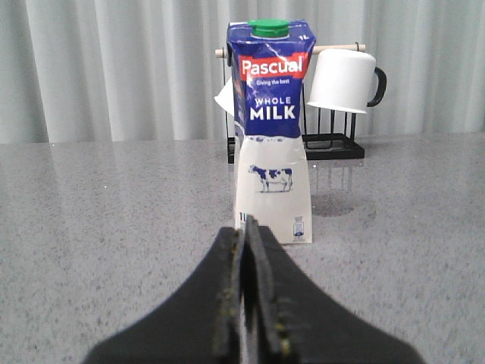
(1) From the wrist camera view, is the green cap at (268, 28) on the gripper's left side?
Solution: Nope
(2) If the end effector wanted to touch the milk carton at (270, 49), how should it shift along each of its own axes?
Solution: Right 0.025 metres; up 0.055 metres; forward 0.215 metres
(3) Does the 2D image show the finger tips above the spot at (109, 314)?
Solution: Yep
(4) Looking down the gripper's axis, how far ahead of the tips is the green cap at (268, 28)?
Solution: 0.228 metres
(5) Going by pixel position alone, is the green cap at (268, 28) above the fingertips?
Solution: Yep
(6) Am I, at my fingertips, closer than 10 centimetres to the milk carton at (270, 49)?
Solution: Nope
